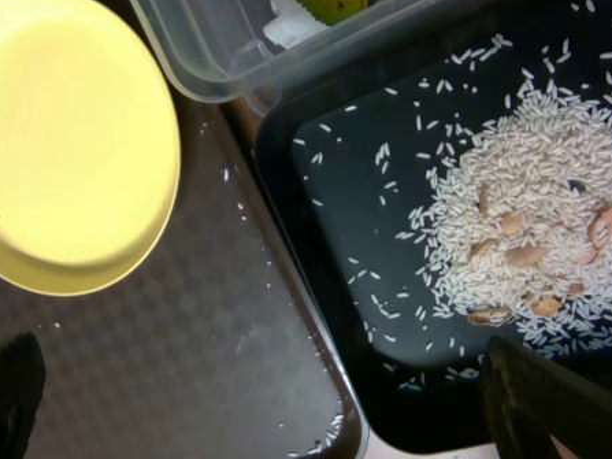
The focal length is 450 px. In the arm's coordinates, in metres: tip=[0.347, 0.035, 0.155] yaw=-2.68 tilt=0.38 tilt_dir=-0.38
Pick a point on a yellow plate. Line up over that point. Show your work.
Yellow plate: at (51, 150)
Spot straight below the gripper: (332, 231)
Offset right in the image: about -0.181 m
Offset up in the image: about 0.044 m
Image right, in the arm's axes = (cos(yaw), sin(yaw)) = (cos(-2.68), sin(-2.68)) = (-0.895, -0.445)
Image up, in the arm's axes = (-sin(yaw), cos(yaw)) = (0.445, -0.895)
Move = offset right * image right + offset up * image up = -0.181 * (-0.895, -0.445) + 0.044 * (0.445, -0.895) = (0.182, 0.041) m
New position = tip + move = (0.347, 0.035) + (0.182, 0.041) = (0.529, 0.076) m
Length of the move = sqrt(0.182^2 + 0.041^2) = 0.187 m
Lined up already (within 0.02 m)? 0.187 >= 0.02, so no
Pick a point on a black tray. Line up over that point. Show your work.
Black tray: at (426, 422)
Spot straight below the gripper: (332, 231)
Offset right in the image: about 0.055 m
Offset up in the image: about -0.105 m
Image right, in the arm's axes = (cos(yaw), sin(yaw)) = (cos(-2.68), sin(-2.68)) = (-0.895, -0.445)
Image up, in the arm's axes = (-sin(yaw), cos(yaw)) = (0.445, -0.895)
Move = offset right * image right + offset up * image up = 0.055 * (-0.895, -0.445) + (-0.105) * (0.445, -0.895) = (-0.096, 0.070) m
New position = tip + move = (0.347, 0.035) + (-0.096, 0.070) = (0.251, 0.105) m
Length of the move = sqrt((-0.096)^2 + 0.070^2) = 0.119 m
Lined up already (within 0.02 m)? 0.119 >= 0.02, so no
